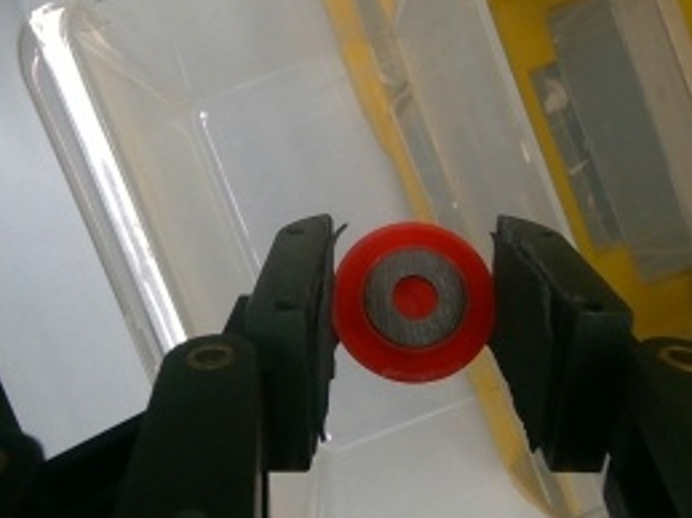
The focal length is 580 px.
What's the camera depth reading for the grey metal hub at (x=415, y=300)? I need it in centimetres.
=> 9.1 cm
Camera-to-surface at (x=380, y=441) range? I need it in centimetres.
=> 39.9 cm
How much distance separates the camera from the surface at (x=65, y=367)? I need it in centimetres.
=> 38.2 cm
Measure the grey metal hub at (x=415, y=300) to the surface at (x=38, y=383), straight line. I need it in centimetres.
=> 36.5 cm
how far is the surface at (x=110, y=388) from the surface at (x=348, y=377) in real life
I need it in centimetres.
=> 15.5 cm
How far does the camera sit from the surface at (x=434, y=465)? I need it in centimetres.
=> 40.1 cm
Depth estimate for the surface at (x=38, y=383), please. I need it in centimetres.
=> 38.1 cm
